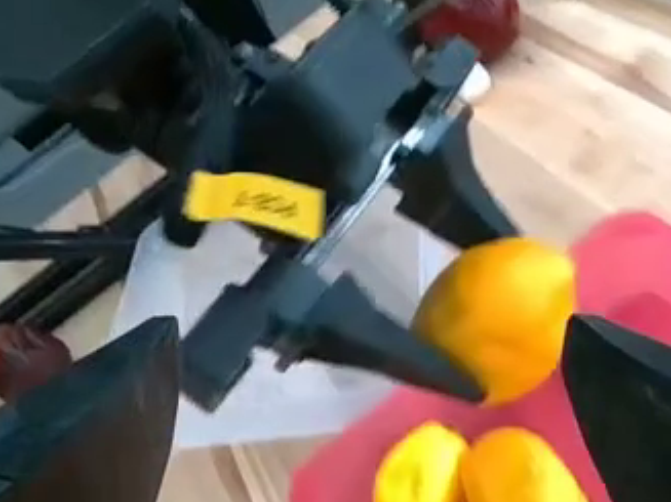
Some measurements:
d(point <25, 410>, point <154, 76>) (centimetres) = 17.1
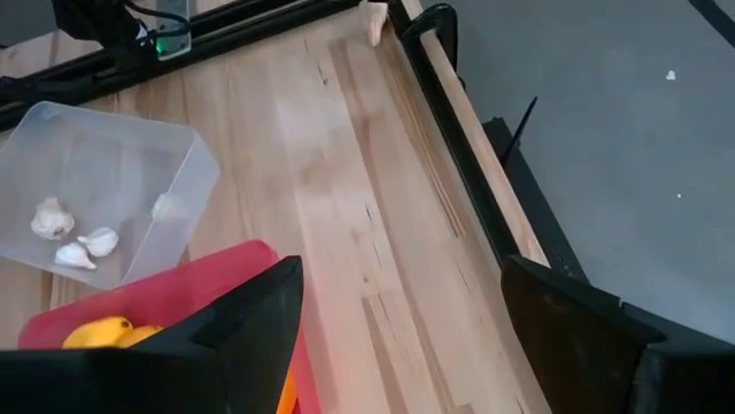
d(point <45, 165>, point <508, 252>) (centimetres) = 58.6
